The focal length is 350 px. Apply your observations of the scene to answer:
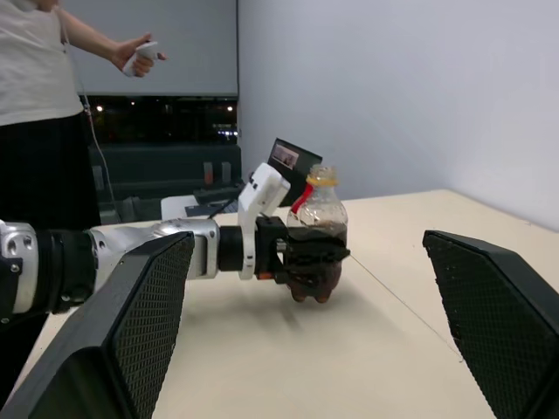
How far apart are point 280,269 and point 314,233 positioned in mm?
50

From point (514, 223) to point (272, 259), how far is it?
1.739 ft

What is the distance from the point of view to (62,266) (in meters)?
0.26

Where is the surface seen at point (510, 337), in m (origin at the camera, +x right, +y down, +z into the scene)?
(0.046, 0.025, 0.067)

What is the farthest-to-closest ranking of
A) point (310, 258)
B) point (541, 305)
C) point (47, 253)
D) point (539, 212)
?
point (539, 212)
point (310, 258)
point (47, 253)
point (541, 305)

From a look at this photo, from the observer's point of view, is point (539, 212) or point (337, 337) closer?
point (337, 337)

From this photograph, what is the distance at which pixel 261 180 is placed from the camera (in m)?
0.33

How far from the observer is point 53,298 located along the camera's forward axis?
0.25 meters

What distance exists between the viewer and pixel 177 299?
88 mm

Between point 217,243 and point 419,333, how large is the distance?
22.4 cm

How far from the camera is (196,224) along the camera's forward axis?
32.9 cm

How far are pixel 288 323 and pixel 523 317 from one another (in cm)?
30.8

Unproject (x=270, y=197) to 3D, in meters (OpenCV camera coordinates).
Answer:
(-0.006, -0.013, 0.336)

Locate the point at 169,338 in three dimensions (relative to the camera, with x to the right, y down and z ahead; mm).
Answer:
(-26, 31, 82)

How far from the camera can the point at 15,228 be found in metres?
0.25

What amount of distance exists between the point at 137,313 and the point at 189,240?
0.04 m

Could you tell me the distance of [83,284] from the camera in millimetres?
262

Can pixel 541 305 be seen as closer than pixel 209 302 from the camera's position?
Yes

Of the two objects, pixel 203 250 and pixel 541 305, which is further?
pixel 203 250

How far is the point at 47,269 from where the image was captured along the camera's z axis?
24.8 centimetres

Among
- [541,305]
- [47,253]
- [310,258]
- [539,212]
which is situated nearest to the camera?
[541,305]

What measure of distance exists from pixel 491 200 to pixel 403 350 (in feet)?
1.74

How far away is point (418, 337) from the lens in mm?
344
